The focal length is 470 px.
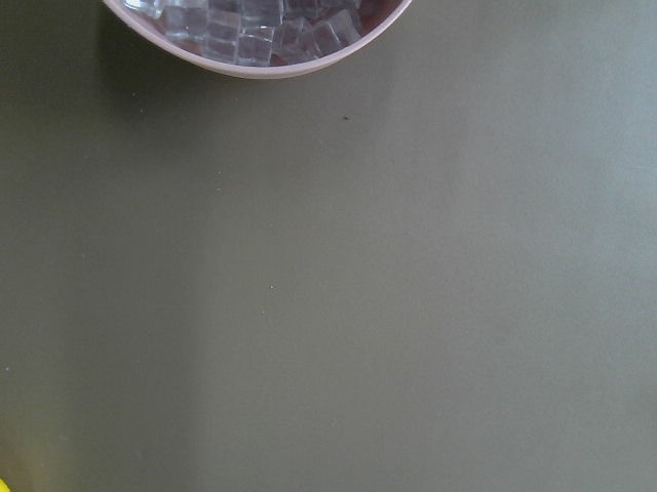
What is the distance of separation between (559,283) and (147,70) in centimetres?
34.4

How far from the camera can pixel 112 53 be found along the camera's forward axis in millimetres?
324

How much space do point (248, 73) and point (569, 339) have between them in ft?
1.023

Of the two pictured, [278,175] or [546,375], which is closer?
[278,175]

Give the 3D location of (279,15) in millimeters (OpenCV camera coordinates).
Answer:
(-30, -137, 284)

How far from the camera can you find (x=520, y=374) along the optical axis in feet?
1.225

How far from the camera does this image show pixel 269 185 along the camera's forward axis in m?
0.342

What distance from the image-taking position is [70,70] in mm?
322

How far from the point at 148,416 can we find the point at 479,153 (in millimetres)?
313

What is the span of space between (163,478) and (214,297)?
13.9cm

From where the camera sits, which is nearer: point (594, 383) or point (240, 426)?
point (240, 426)

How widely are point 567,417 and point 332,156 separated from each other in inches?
11.02

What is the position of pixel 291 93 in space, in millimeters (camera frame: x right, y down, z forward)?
(-28, -108, 339)

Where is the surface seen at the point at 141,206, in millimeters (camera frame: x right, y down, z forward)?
(-133, -27, 333)

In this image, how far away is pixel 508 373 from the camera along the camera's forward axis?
0.372m

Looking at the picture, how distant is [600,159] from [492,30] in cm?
13.0

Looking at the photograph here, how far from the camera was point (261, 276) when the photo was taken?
346mm

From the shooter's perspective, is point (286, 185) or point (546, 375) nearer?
point (286, 185)

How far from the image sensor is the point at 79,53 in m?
0.322

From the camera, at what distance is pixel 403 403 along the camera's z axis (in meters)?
0.365

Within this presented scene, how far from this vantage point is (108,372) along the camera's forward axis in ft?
1.113
